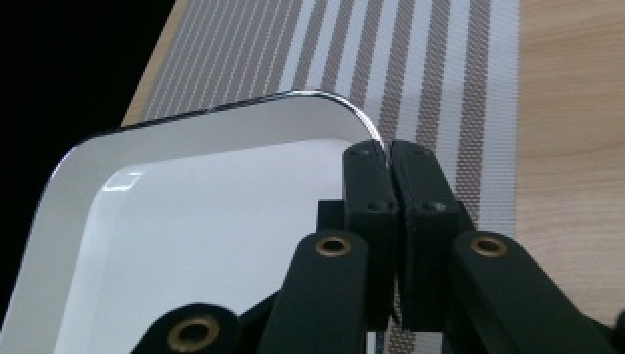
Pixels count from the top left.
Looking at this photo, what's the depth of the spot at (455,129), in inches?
Close to 8.0 in.
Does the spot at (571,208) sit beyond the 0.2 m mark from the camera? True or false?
false
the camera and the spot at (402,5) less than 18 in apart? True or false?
true
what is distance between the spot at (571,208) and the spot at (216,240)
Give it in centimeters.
~13.6 cm
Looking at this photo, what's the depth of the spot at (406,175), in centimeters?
It's roughly 8.7 cm from the lens.
